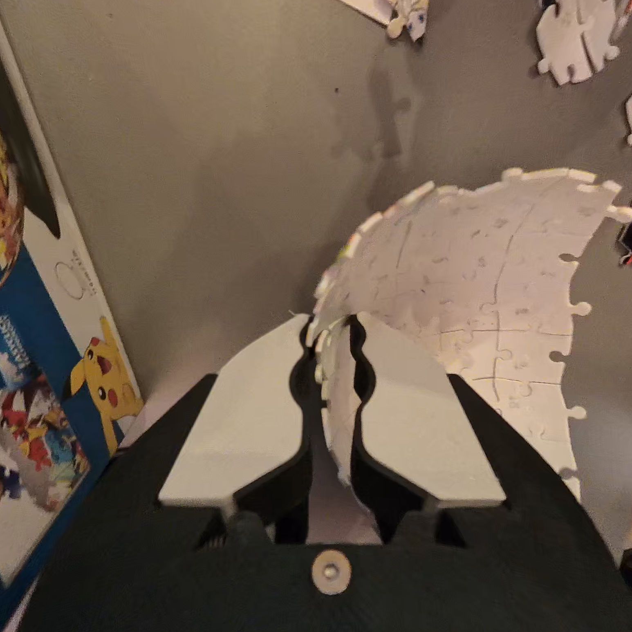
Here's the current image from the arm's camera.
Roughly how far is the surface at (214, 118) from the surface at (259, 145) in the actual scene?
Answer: 1.8 cm
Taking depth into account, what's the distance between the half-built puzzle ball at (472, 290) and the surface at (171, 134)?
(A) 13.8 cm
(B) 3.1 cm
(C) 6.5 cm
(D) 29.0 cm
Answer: (A)
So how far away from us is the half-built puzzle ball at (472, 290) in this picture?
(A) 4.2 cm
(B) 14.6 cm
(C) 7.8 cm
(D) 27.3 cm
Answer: (B)
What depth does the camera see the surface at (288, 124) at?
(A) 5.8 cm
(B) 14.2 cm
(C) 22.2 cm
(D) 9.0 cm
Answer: (B)
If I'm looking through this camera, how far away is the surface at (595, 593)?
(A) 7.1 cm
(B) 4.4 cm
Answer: (B)
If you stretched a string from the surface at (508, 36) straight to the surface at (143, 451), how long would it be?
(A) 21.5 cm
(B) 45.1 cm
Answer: (A)
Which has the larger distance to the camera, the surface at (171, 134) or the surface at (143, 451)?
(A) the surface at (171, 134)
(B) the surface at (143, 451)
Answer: (A)
